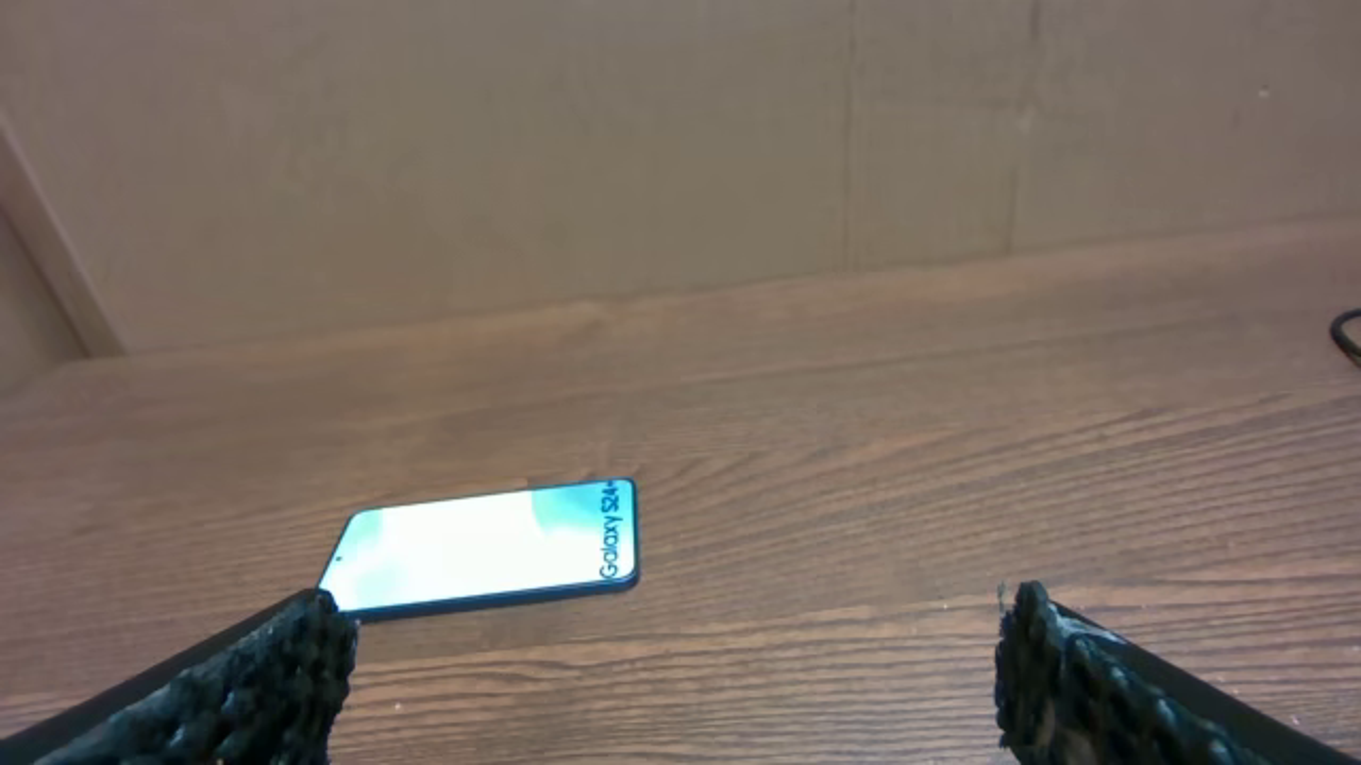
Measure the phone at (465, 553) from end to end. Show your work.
Actual size ~ 15.6 cm
Opposite edges: (326, 571), (636, 531)
Size in pixels = sqrt((636 - 326)**2 + (571 - 531)**2) = 313 px
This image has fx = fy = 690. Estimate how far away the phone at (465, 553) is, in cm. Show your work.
Distance = focal length * actual size / size in pixels = 690 * 15.6 / 313 = 34.4 cm
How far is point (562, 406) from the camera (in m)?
0.47
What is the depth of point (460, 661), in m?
0.30
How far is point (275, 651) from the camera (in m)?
0.08
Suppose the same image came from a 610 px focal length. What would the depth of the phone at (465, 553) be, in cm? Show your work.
Distance = focal length * actual size / size in pixels = 610 * 15.6 / 313 = 30.4 cm
